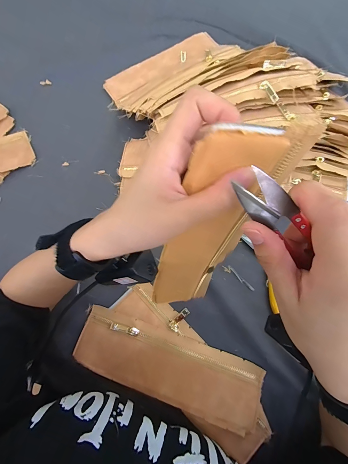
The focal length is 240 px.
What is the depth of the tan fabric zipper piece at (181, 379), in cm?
31.9
